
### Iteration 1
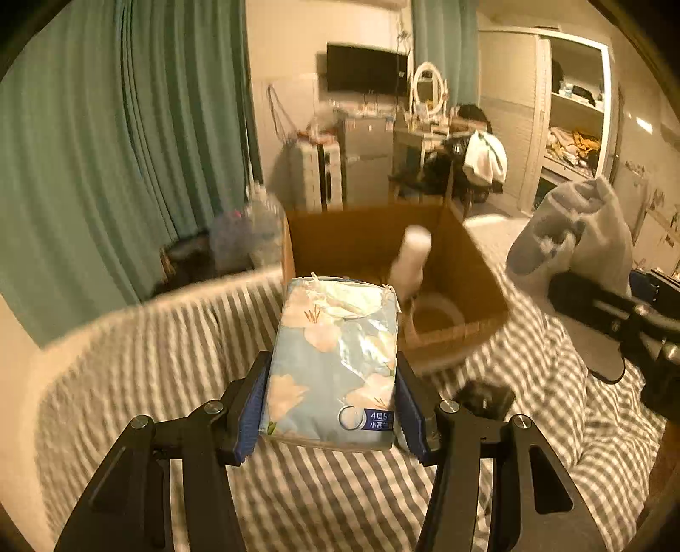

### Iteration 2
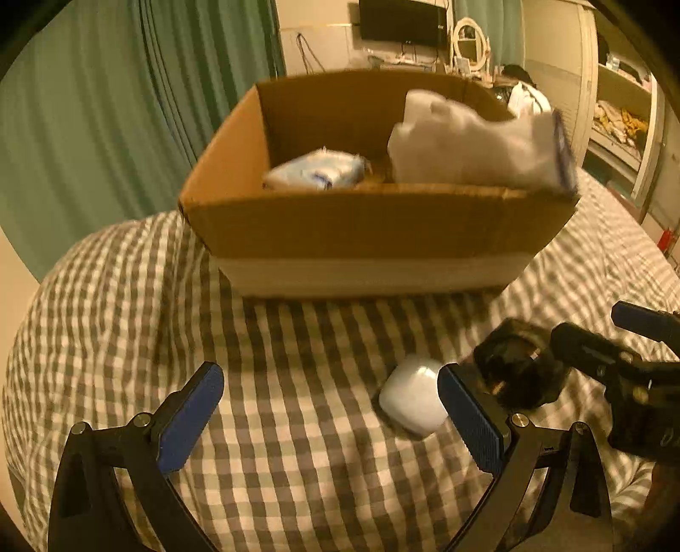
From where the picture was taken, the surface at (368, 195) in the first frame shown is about 1.77 m away.
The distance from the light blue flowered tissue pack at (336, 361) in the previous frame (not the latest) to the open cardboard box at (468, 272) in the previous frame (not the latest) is 0.22 m.
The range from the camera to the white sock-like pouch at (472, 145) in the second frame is 0.12 m.
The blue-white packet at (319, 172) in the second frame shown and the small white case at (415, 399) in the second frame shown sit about 0.16 m from each other.
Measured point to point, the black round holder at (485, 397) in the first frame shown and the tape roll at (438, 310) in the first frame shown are 0.12 m apart.
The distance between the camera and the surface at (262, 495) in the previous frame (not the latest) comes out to 0.18 m.
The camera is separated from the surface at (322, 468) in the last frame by 0.12 m.
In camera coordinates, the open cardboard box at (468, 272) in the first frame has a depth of 0.25 m.
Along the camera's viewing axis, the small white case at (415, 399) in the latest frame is 0.13 m out.
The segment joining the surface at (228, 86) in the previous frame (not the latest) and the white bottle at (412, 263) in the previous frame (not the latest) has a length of 1.87 m.
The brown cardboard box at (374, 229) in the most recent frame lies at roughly 0.11 m from the camera.
